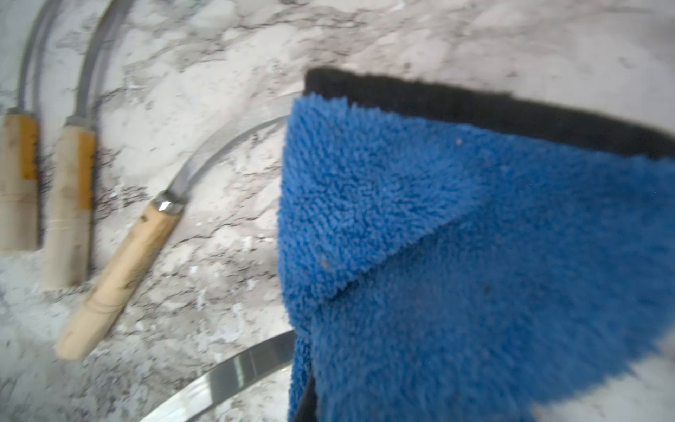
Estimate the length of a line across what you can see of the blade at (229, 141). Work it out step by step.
Physical size ≈ 10.9 cm
Endpoints: (169, 193), (286, 94)
Size in the image = sqrt((286 - 169)^2 + (193 - 94)^2) = 153 px
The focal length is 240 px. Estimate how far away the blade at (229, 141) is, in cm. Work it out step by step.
Depth = focal length * physical size / size in the image = 240 * 10.9 / 153 = 17.1 cm
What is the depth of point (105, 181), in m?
0.21
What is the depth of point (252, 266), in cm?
16.0
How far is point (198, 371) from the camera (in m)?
0.16
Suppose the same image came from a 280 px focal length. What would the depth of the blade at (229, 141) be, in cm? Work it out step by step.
Depth = focal length * physical size / size in the image = 280 * 10.9 / 153 = 19.9 cm
